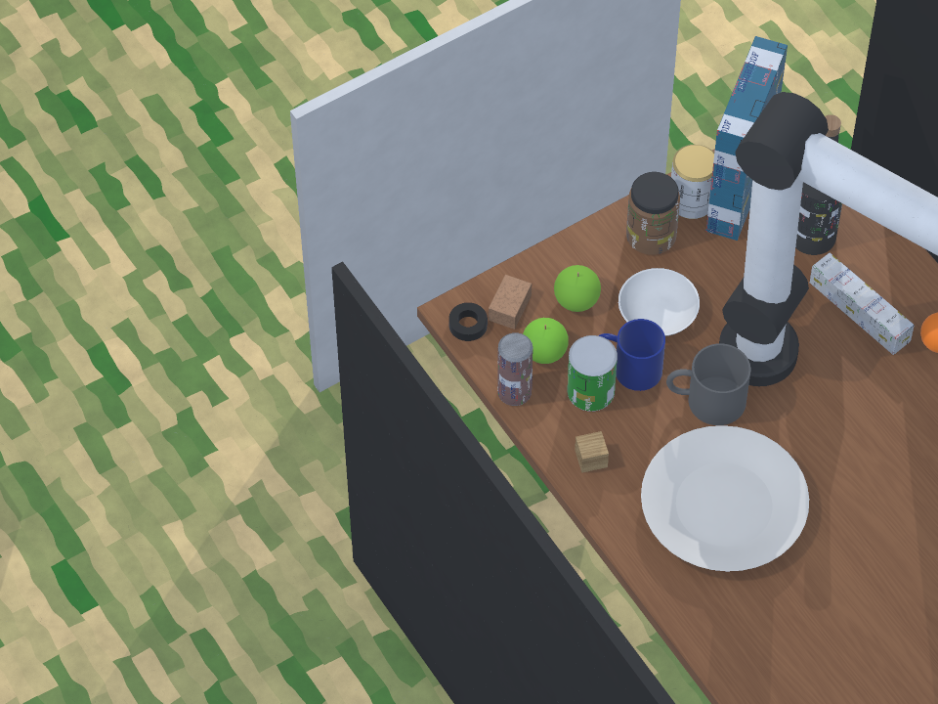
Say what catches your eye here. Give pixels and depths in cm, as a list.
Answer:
- can [693,179]: 474.1 cm

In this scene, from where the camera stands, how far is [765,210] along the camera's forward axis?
14.159 ft

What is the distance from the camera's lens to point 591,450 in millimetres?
4547

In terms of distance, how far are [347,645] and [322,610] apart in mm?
82

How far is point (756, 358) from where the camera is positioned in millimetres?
4635

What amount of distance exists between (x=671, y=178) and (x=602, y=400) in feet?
1.260

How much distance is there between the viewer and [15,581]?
17.324 ft

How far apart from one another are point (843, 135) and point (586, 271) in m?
1.273

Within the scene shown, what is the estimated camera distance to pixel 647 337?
465.2 cm

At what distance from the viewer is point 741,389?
455.1 centimetres

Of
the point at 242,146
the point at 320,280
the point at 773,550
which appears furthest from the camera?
the point at 242,146

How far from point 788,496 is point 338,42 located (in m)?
1.797

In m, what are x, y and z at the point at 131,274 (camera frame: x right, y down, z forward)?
(-0.639, -0.147, 5.637)

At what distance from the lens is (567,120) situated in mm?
5277

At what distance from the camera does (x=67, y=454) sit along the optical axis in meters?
5.423

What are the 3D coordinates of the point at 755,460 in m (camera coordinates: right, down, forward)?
(0.440, 0.166, 4.574)

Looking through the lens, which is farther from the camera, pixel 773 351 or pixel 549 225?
pixel 549 225

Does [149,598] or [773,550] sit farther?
[149,598]
